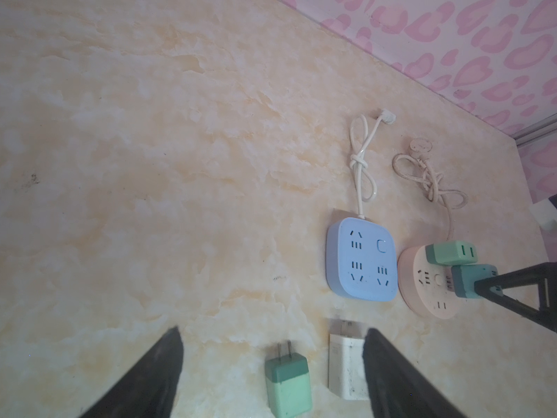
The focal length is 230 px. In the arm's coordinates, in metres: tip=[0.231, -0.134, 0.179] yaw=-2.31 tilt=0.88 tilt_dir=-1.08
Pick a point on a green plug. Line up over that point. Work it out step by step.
Green plug: pixel (287, 373)
Going straight down, the gripper lands at: (204, 317)
Error right in the picture ≈ 0.083 m
Error up in the picture ≈ -0.050 m
Picture right, in the arm's axes = (cos(yaw), sin(yaw)) = (cos(-2.31), sin(-2.31)) = (-0.674, -0.739)
Picture up, in the arm's axes = (-sin(yaw), cos(yaw)) = (0.739, -0.674)
Move = error right × picture right + error up × picture up = 0.083 × (-0.674, -0.739) + (-0.050) × (0.739, -0.674) = (-0.093, -0.028) m
Goal = tip + move = (0.231, -0.134) + (-0.093, -0.028) = (0.138, -0.162) m
Distance to move = √((-0.093)² + (-0.028)²) = 0.097 m
Lined up before moving (within 0.02 m)? 0.097 ≥ 0.02, so no
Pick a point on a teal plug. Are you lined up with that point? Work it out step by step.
Teal plug: pixel (452, 253)
Going straight down, the gripper lands at: (204, 317)
Error right in the picture ≈ 0.314 m
Error up in the picture ≈ 0.070 m
Picture right, in the arm's axes = (cos(yaw), sin(yaw)) = (cos(-2.31), sin(-2.31)) = (-0.674, -0.739)
Picture up, in the arm's axes = (-sin(yaw), cos(yaw)) = (0.739, -0.674)
Move = error right × picture right + error up × picture up = 0.314 × (-0.674, -0.739) + 0.070 × (0.739, -0.674) = (-0.160, -0.279) m
Goal = tip + move = (0.231, -0.134) + (-0.160, -0.279) = (0.071, -0.413) m
Distance to move = √((-0.160)² + (-0.279)²) = 0.322 m
Lined up (within 0.02 m)? 0.322 ≥ 0.02, so no
